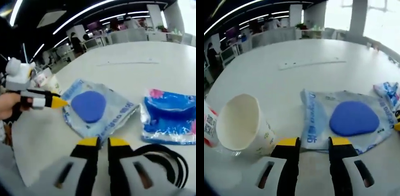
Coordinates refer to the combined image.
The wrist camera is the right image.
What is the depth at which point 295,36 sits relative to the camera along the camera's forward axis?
922 millimetres

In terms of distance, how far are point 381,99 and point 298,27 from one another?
3483 millimetres

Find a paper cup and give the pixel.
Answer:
(241,125)

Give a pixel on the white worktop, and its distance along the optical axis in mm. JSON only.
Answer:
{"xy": [274, 78], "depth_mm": 254}

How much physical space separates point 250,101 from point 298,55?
1.163 ft

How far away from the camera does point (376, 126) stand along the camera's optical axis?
11.7 centimetres

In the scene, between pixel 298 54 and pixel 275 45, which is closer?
pixel 298 54

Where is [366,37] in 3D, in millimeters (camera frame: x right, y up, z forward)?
(1733, 1754, 1468)

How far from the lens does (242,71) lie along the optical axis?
330 mm

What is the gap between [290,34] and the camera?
0.89 m

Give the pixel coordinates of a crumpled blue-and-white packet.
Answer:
[386, 93]

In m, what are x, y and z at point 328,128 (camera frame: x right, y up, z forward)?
(0.042, -0.050, 0.131)

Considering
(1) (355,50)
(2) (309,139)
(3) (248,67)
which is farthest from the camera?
(1) (355,50)

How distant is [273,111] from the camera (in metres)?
0.17

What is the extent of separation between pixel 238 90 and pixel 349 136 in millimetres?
325

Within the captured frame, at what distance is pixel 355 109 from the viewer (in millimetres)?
147

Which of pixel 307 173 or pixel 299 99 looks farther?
pixel 299 99

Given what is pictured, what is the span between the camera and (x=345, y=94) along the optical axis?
17.2 cm

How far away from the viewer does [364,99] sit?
16.2cm

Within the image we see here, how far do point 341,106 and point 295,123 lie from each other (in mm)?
93
